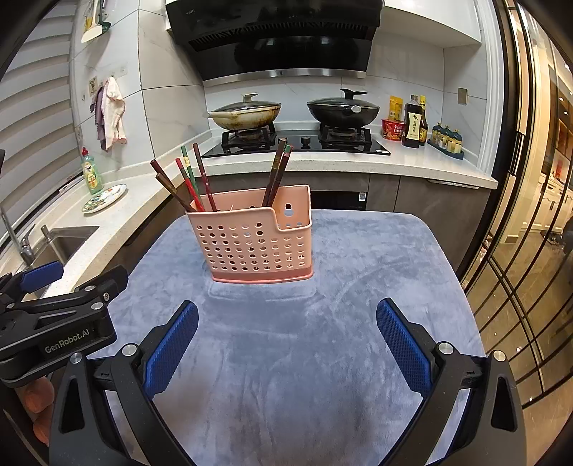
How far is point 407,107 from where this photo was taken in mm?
783

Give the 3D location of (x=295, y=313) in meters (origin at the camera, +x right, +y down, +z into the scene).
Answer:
(0.012, 0.110, 0.325)

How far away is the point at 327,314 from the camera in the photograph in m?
0.318

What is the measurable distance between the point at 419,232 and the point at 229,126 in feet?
2.659

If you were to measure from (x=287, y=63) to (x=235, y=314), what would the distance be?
45.50 inches

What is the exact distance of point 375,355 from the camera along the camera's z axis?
25.4 centimetres

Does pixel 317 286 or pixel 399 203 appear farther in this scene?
pixel 399 203

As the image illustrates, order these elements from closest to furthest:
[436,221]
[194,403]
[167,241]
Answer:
1. [194,403]
2. [167,241]
3. [436,221]

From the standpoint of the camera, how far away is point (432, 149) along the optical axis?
0.910 meters

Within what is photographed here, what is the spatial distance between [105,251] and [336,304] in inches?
20.11

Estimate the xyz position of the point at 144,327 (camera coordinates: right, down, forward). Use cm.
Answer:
(-24.9, 15.0, 30.5)

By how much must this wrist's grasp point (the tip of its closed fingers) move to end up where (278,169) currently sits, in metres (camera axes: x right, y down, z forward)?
(-0.011, -0.119, 0.117)

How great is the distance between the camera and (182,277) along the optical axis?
0.400 metres

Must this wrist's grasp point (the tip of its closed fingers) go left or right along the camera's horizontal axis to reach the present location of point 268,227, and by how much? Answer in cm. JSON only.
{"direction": "left", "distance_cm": 2.9}

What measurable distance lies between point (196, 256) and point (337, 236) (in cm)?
30.5

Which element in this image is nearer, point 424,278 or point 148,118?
point 424,278

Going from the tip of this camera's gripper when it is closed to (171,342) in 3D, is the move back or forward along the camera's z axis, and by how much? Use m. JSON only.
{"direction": "back", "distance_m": 0.050}

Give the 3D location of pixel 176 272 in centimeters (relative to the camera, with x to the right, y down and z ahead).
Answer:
(-22.8, 6.5, 41.1)

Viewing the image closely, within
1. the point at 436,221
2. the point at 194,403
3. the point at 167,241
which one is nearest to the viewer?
the point at 194,403

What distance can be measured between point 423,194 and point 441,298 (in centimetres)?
57.7

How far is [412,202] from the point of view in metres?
0.768

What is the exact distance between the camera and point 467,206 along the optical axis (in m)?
0.736

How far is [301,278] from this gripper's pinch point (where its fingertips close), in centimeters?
25.0

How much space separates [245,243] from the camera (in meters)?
0.330

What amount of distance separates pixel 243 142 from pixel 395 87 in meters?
0.927

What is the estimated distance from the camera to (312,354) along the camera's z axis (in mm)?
270

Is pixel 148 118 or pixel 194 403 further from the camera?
pixel 148 118
